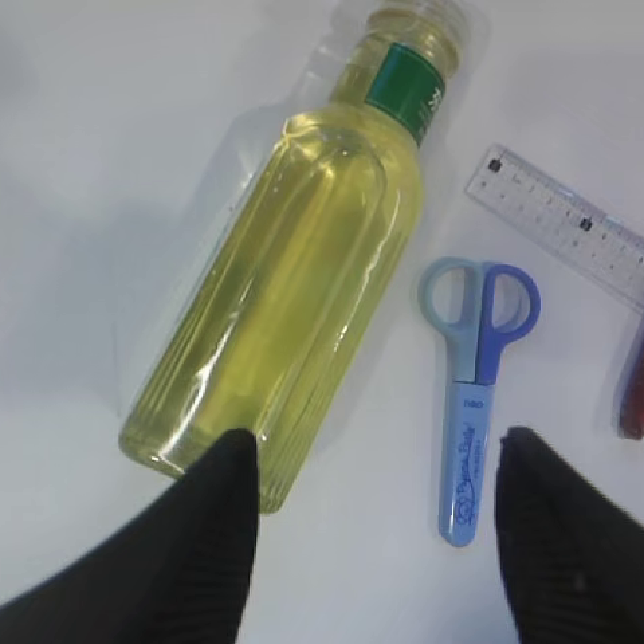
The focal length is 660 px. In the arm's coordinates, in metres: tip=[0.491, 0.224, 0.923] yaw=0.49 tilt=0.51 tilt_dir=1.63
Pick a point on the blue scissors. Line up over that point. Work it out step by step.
Blue scissors: at (474, 364)
Where the gripper would land: (304, 421)
Offset right in the image ≈ 0.080 m
Offset up in the image ≈ 0.020 m
Image right, in the arm's axes = (cos(yaw), sin(yaw)) = (cos(0.49), sin(0.49)) = (0.882, 0.471)
Image up, in the arm's axes = (-sin(yaw), cos(yaw)) = (-0.471, 0.882)
Move = offset right * image right + offset up * image up = 0.080 * (0.882, 0.471) + 0.020 * (-0.471, 0.882) = (0.061, 0.055) m
Target = tip + move = (0.491, 0.224) + (0.061, 0.055) = (0.552, 0.279) m
Length of the move = sqrt(0.061^2 + 0.055^2) = 0.082 m
Lined up before the move (within 0.02 m)? 0.082 >= 0.02, so no
